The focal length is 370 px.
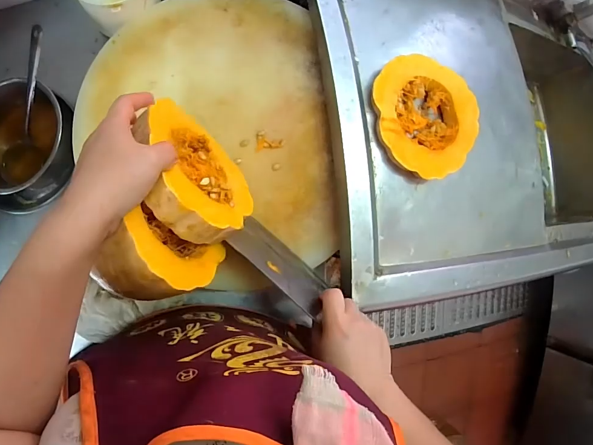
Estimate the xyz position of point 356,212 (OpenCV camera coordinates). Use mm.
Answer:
(70, -12, 426)

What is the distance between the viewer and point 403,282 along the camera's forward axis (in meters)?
0.447

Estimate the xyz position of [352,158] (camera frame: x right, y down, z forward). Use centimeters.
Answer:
(6.6, -7.3, 42.5)

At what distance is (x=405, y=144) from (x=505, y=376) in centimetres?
167.9

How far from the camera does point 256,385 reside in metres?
0.218

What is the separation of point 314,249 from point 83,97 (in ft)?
1.144

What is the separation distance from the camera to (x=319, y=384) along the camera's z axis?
0.633ft

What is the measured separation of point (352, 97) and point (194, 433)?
38.0cm

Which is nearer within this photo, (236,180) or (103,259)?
(103,259)

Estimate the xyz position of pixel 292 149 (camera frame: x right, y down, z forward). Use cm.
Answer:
(-0.3, -9.0, 46.0)

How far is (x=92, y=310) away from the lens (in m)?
0.429

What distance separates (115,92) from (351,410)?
1.390 ft

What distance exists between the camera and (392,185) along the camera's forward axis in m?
0.456

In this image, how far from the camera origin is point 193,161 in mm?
378

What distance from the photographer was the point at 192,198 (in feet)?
1.004

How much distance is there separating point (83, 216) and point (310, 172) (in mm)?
299

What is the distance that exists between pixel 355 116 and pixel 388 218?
0.127m

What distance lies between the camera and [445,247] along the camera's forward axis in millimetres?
476

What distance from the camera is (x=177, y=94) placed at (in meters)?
0.423
